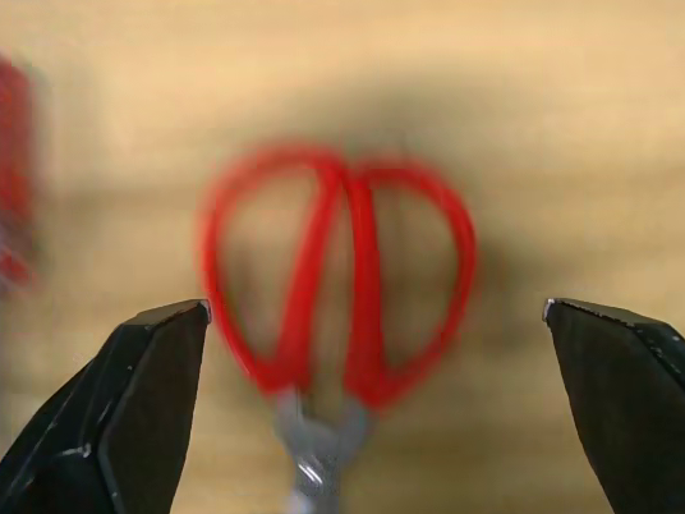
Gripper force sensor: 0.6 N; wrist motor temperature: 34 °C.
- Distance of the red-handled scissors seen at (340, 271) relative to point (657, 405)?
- ~9.9 cm.
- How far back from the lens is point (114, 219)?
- ~16.3 cm.
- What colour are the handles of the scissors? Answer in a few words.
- Bright red.
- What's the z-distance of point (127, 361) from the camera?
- ~7.0 cm.
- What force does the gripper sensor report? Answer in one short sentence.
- The gripper force sensor reports 0.6 N.
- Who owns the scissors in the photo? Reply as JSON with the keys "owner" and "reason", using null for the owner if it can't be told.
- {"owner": null, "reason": "The photo does not show who owns the scissors."}
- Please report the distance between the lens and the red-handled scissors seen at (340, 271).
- ~15.7 cm.
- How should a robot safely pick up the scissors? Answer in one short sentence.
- Grip them gently by the handles and keep the blades closed and pointed away from people.
